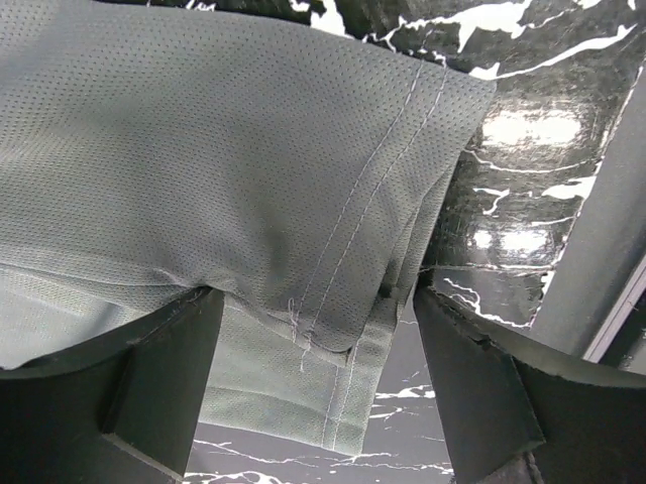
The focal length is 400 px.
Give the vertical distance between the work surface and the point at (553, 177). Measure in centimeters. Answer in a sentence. Its height is 0.0 cm.
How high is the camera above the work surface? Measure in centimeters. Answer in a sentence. The camera is at 11.2 cm.
